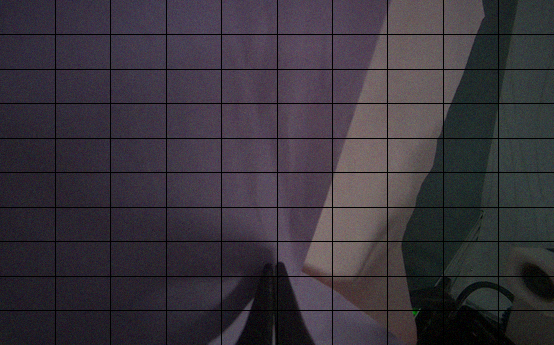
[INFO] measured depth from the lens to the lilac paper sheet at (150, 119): 5.6 cm
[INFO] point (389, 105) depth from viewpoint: 11.5 cm
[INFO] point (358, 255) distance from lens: 14.2 cm
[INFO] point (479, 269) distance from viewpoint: 47.8 cm
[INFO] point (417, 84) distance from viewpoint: 13.1 cm
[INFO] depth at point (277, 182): 8.7 cm
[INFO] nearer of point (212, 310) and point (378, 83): point (212, 310)
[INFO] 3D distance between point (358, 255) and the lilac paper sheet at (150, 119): 14.9 cm
